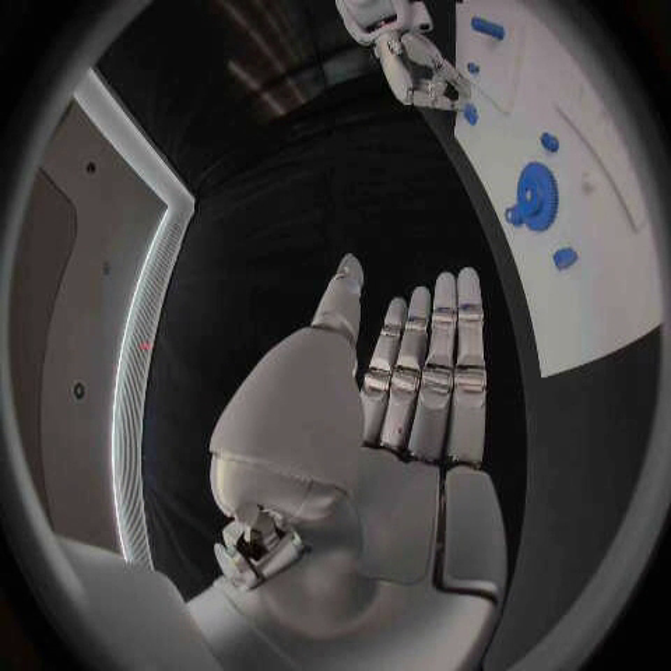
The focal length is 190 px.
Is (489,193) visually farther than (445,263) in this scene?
No

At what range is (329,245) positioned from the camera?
0.814 m

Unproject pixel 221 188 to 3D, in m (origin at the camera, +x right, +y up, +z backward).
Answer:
(-1.050, 1.070, -1.313)

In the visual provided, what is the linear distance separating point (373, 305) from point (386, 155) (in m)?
0.800

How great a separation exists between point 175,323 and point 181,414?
51.7 centimetres

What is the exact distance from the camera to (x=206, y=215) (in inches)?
49.29

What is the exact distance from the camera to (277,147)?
113.1cm

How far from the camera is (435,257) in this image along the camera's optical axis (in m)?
0.667

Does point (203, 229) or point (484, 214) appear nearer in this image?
point (484, 214)

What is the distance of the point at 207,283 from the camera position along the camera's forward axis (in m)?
0.984

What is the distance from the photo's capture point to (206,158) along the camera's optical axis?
3.399 feet

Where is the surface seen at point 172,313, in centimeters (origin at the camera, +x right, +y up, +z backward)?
(-116.6, 12.7, -102.6)

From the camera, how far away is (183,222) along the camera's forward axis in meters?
1.256

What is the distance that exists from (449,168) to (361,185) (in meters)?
0.499

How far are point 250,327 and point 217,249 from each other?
0.638 meters

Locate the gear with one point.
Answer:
[536, 189]

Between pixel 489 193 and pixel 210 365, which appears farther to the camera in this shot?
pixel 210 365

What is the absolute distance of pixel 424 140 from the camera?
862 mm
